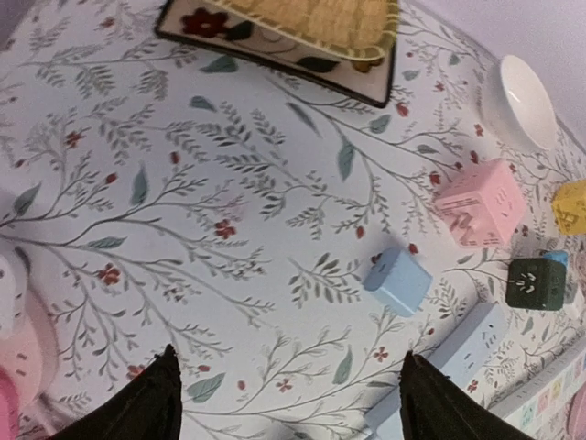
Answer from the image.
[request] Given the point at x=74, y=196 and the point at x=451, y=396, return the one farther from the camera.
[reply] point at x=74, y=196
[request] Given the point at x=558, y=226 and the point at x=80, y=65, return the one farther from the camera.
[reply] point at x=558, y=226
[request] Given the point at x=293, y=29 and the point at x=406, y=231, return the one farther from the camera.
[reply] point at x=406, y=231
